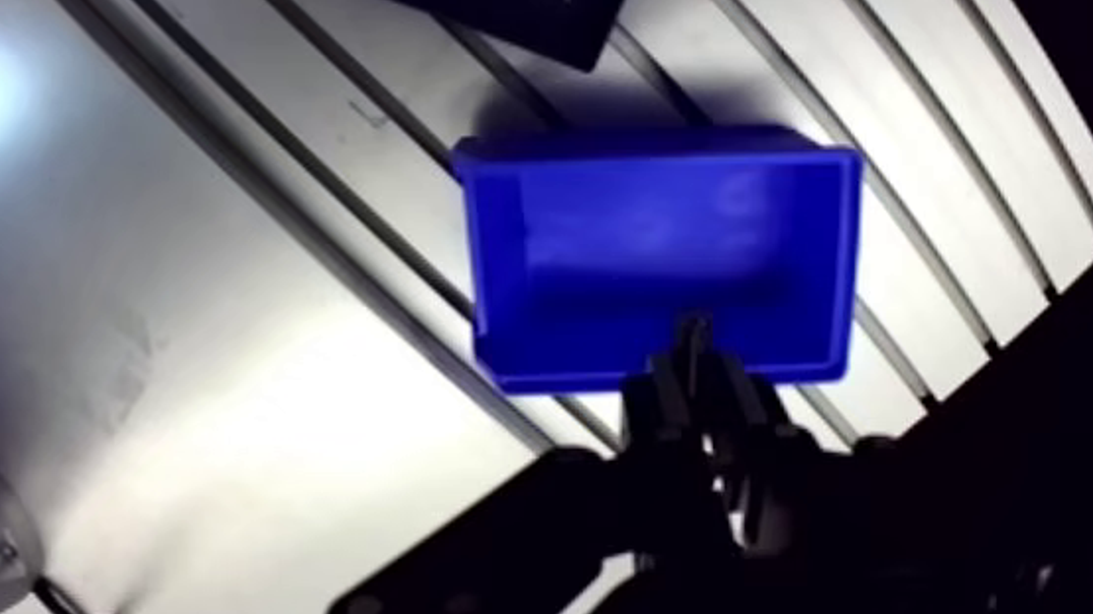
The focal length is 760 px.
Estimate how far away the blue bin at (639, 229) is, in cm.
33.6
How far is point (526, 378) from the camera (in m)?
0.327
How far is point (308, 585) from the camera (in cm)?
45.4
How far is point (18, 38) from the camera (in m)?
0.322
